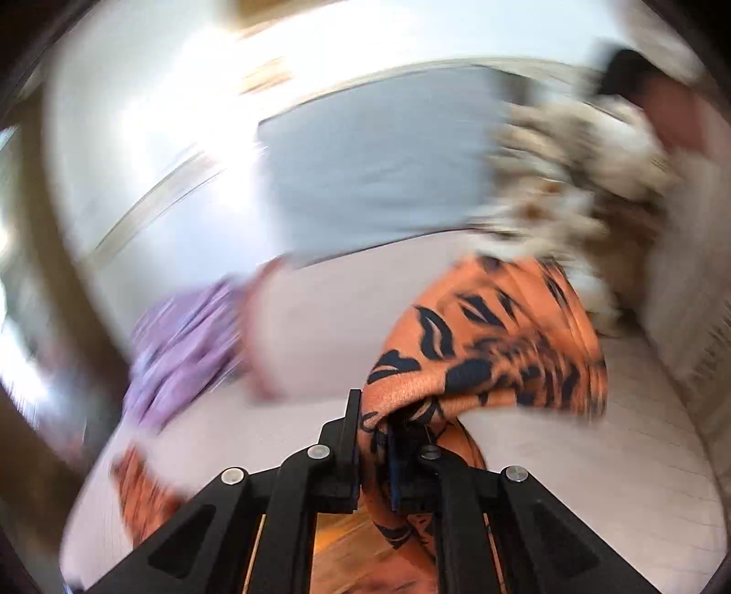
straight-line distance the point at column 545, row 428 to the point at column 270, row 341 (inches) = 20.5
deeper of the point at column 545, row 428 and the point at column 289, row 426 = point at column 289, row 426
depth at the point at column 313, row 159 (inches) = 20.7
distance from camera to the point at column 428, row 81 (inches) = 16.4
